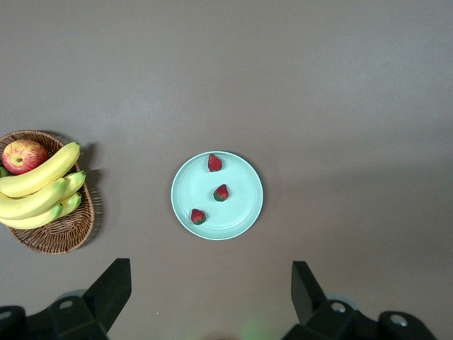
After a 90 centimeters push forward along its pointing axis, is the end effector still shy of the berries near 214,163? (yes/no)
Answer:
no
